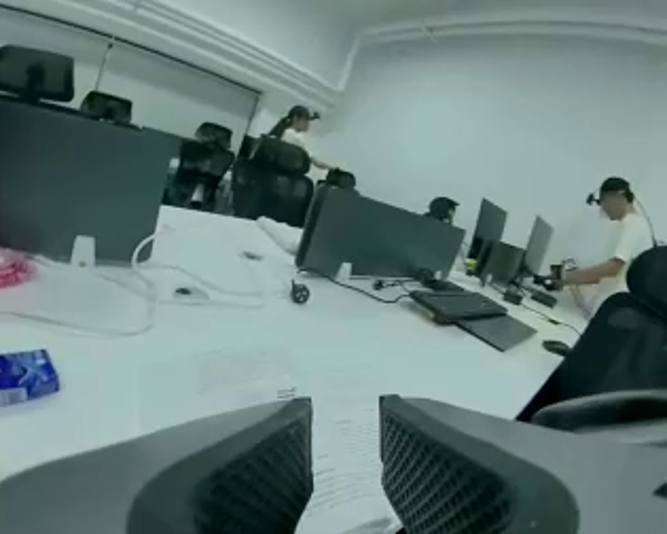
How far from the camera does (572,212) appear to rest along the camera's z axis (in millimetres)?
2055

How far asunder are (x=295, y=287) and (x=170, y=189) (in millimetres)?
2606

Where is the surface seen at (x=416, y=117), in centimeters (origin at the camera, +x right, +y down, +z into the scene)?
(86.5, -156.5, 307.1)

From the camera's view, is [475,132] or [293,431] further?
[475,132]

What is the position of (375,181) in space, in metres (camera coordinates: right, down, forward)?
(0.466, -0.947, 3.418)

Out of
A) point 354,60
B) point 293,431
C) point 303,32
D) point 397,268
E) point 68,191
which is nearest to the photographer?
point 293,431

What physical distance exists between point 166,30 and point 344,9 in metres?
2.039

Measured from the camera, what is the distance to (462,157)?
2711mm

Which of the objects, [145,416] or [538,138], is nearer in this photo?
[145,416]

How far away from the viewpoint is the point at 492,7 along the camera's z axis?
2.400m

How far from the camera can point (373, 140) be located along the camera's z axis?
345.6 centimetres

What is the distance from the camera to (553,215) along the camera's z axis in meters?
2.158

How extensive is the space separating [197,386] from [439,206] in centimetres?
240.8

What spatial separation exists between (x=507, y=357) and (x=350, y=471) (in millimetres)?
612

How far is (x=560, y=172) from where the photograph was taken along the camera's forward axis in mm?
2116

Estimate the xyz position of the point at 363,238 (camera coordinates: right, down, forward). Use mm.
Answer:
(87, -83, 927)

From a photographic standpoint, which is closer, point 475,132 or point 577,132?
point 577,132

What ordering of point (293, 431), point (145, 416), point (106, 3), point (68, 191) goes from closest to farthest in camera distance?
1. point (293, 431)
2. point (145, 416)
3. point (68, 191)
4. point (106, 3)

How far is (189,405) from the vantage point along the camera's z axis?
12.74 inches

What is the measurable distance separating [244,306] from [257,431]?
52.6cm

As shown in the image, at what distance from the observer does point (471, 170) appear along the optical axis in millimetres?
2649

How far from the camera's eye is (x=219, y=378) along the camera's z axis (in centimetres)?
38.3

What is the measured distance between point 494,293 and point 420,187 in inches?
70.50
